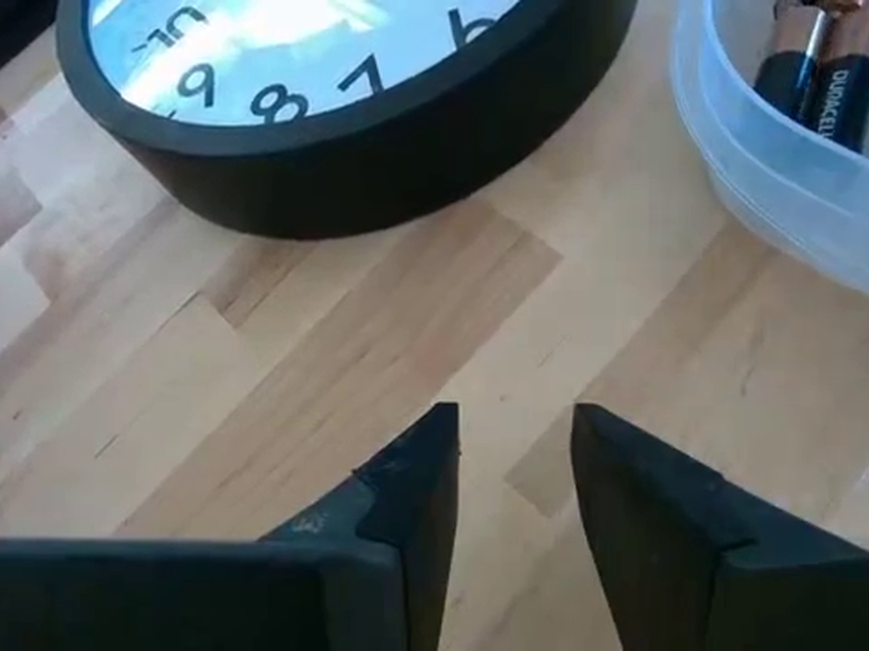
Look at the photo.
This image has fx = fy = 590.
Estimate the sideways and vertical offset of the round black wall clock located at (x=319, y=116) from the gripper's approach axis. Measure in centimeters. Left 4.3 centimeters, up 5.5 centimeters
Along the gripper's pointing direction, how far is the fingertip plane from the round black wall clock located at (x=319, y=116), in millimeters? 63 millimeters
